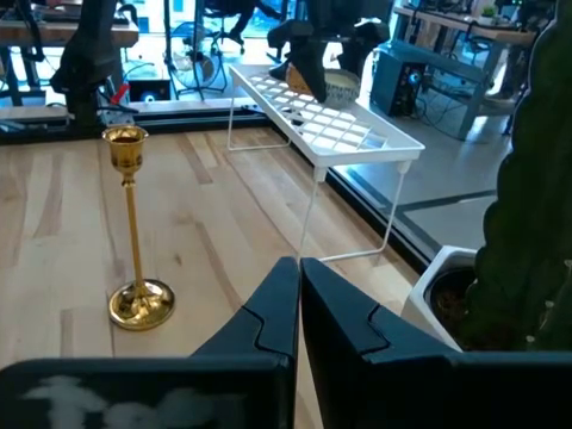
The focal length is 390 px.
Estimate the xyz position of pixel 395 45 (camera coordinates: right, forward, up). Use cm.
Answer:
(99.1, 354.5, 153.8)

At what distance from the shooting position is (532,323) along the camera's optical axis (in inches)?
8.99

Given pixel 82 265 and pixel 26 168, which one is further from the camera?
pixel 26 168

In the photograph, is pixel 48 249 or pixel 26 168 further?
pixel 26 168

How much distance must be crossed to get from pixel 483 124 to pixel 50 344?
3877mm

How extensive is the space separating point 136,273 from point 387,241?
0.332m

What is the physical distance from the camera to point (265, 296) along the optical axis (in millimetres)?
80

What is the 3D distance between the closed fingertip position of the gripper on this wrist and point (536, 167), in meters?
0.160

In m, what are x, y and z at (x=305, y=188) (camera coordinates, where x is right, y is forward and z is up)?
(0.031, 0.637, 0.042)

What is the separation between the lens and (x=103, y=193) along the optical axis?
21.79 inches

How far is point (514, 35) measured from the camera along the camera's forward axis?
283.5 centimetres

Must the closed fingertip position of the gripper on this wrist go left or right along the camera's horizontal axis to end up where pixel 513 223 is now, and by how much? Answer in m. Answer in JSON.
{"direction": "right", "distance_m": 0.121}

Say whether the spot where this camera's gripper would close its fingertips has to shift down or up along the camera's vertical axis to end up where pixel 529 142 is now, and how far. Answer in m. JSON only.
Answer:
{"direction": "up", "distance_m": 0.054}

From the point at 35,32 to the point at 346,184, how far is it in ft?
4.602

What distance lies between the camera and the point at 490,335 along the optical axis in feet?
0.830

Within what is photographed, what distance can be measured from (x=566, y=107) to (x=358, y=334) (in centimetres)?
18.3

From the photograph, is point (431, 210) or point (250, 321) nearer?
point (250, 321)

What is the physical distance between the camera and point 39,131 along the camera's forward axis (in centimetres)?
65.2

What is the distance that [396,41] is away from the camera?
3.663 m

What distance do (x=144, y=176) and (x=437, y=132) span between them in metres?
3.214

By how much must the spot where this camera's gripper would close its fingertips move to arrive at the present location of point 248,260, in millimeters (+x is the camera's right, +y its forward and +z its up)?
(-52, 366, -38)

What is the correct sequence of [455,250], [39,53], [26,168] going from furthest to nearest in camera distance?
[39,53]
[26,168]
[455,250]

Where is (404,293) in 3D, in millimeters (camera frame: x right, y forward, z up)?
(139, 462, -93)

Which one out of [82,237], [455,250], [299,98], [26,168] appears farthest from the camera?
[26,168]

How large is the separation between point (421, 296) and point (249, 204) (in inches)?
14.15

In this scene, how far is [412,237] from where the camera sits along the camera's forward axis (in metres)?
0.527

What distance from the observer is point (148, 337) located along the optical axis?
365 millimetres
